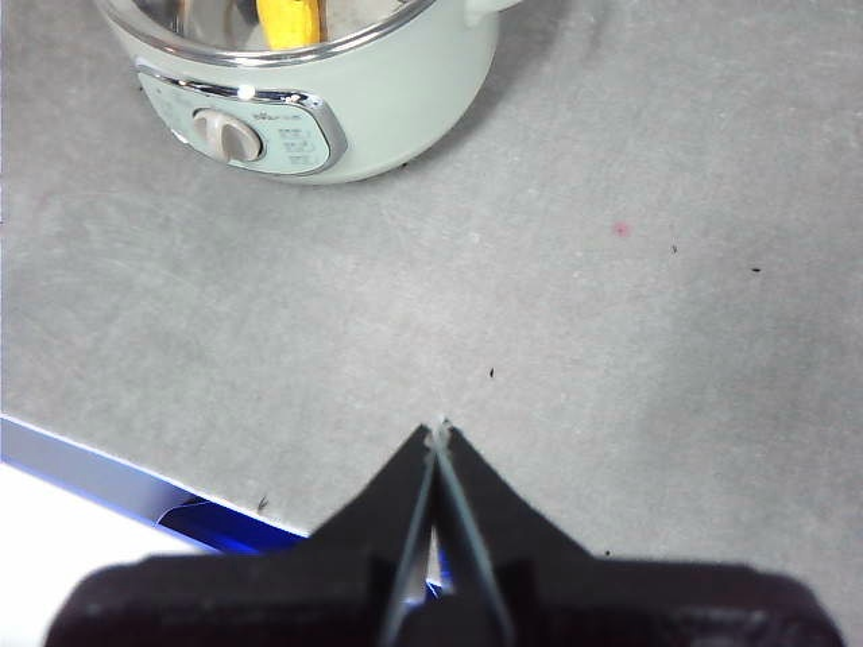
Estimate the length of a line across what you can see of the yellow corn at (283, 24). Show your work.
True span ≈ 3.8 cm
Opposite edges: (262, 24), (320, 24)
Span in the image = 320 − 262 = 58 px
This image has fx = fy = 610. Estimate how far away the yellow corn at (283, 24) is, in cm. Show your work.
Distance = focal length × true span / span in the image = 610 × 3.8 / 58 = 40.0 cm
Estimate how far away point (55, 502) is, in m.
0.38
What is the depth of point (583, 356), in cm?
39.0
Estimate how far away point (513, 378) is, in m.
0.39
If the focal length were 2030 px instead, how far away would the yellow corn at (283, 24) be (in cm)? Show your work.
Distance = focal length × true span / span in the image = 2030 × 3.8 / 58 = 133.0 cm
